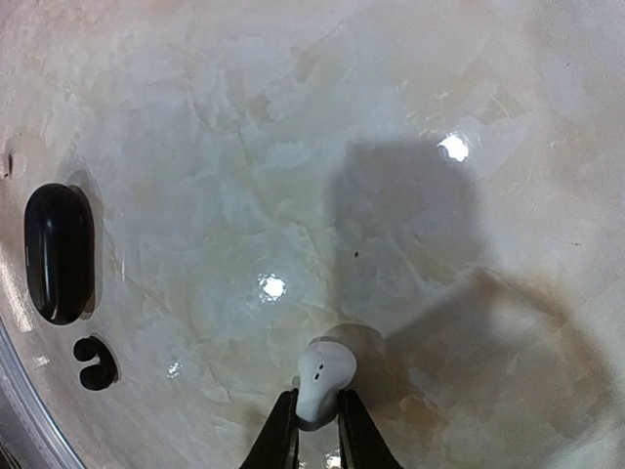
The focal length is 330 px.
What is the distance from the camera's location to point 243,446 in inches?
4.50

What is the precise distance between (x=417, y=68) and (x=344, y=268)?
0.189ft

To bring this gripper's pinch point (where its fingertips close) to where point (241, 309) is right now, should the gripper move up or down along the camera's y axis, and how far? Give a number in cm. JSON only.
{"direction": "up", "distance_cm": 2.8}

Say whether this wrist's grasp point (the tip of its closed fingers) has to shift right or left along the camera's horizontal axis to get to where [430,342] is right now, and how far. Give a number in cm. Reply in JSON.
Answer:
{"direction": "right", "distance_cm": 3.1}

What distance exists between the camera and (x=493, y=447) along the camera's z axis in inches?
3.22

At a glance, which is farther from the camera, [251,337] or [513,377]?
[251,337]

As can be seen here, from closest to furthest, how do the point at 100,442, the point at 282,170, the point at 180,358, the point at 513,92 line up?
the point at 513,92
the point at 282,170
the point at 180,358
the point at 100,442

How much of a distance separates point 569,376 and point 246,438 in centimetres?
11.7

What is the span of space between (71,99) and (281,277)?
0.453ft

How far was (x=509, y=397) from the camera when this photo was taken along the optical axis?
0.079 m

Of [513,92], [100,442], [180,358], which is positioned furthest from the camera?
[100,442]

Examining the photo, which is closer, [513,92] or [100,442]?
[513,92]

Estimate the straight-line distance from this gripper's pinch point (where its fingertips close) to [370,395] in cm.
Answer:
1.6

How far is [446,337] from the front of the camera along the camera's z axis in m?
0.084

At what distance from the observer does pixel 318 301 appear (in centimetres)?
9.5

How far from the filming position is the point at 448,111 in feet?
0.251

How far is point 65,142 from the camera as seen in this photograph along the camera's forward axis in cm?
12.9

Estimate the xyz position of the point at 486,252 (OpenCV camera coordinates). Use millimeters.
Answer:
(44, 5, 78)

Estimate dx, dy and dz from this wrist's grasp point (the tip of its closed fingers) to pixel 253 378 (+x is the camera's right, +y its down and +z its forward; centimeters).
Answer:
(-2.2, -0.2, 1.4)

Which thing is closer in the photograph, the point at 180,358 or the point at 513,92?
the point at 513,92

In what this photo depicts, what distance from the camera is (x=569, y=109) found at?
0.065 meters

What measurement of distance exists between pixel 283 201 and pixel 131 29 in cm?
10.3

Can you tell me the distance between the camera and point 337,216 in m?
0.090

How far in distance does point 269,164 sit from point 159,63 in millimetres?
63

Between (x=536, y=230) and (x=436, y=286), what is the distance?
0.031 meters

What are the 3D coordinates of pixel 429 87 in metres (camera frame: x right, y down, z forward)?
(0.030, -0.038, 0.077)

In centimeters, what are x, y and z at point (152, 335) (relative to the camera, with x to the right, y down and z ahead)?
(-6.6, 4.2, 12.1)
